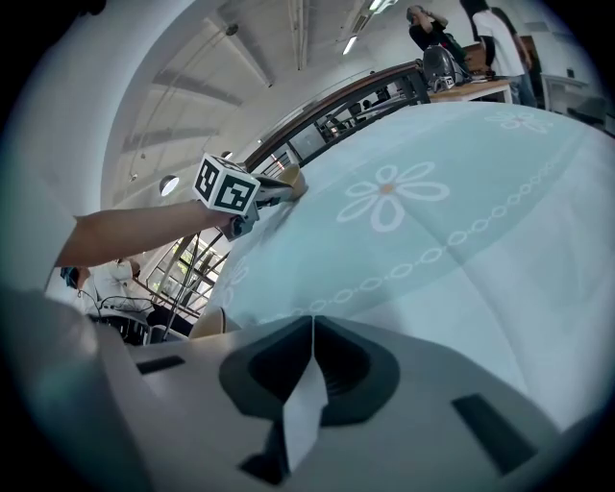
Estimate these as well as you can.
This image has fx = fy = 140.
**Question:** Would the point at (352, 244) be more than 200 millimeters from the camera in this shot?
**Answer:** No

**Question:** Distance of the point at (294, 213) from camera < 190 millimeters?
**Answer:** No

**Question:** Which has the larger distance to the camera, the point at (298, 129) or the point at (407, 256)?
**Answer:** The point at (298, 129)

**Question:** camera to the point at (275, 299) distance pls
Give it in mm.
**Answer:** 189 millimeters

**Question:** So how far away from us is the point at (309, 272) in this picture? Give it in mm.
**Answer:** 184 millimeters

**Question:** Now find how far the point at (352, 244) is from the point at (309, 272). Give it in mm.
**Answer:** 64 millimeters

